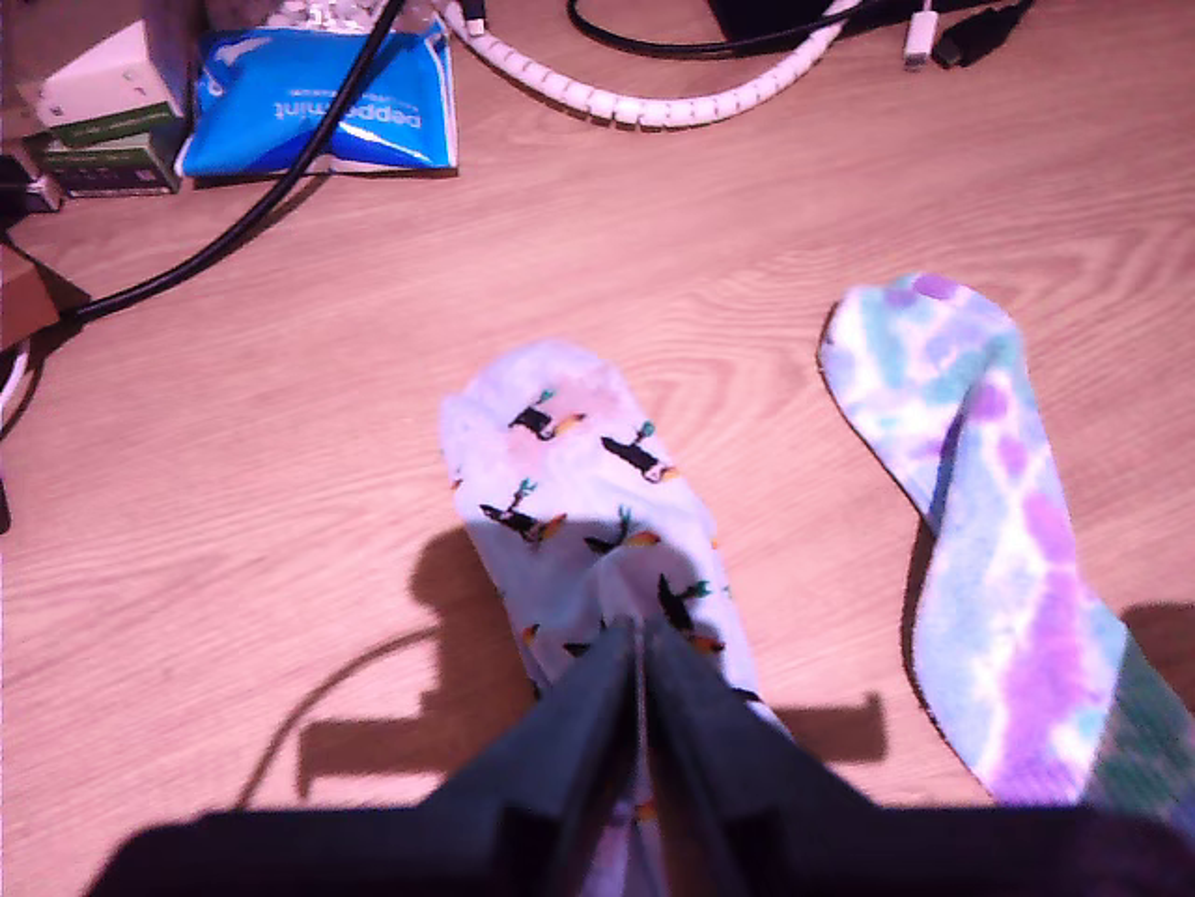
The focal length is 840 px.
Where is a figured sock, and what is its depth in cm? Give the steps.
Position in the image: (587, 527)
Opposite edges: (503, 597), (705, 509)
Apparent span = √((705 - 503)² + (597 - 509)²) = 220 px
Actual span ≈ 7.6 cm
Depth = focal length × actual span / apparent span = 840 × 7.6 / 220 = 29.0 cm
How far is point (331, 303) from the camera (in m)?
0.359
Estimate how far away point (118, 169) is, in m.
0.365
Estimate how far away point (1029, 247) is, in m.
0.371
